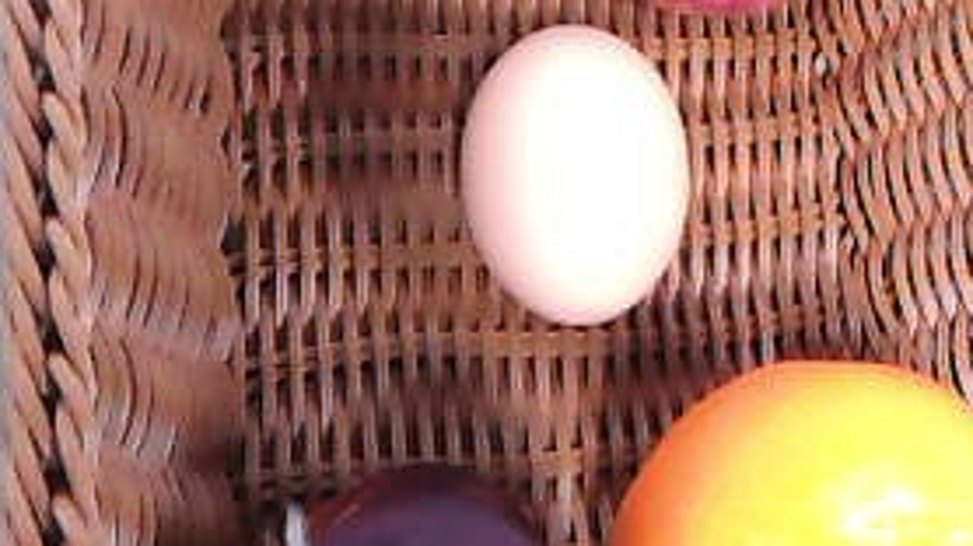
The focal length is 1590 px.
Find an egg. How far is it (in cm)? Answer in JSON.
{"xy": [575, 141], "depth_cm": 29.3}
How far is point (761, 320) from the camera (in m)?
0.336
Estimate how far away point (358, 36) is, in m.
0.330
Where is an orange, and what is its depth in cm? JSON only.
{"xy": [831, 544], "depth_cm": 25.8}
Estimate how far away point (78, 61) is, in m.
0.257
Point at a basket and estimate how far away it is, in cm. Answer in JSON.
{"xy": [257, 316], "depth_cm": 30.5}
